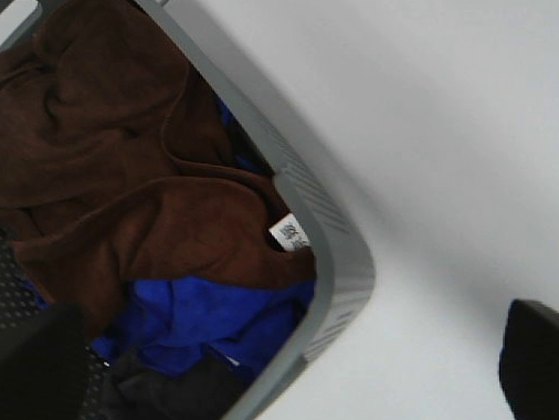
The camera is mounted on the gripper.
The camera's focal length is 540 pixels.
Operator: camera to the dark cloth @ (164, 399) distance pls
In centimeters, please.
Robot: About 43.2 cm.
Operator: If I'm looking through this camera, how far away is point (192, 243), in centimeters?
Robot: About 42.4 cm.
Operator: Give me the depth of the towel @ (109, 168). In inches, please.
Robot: About 17.7 in.
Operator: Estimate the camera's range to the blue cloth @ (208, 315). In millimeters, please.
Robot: About 427 mm.
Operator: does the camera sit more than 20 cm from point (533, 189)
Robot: Yep.
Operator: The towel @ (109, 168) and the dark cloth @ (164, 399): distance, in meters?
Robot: About 0.188 m.
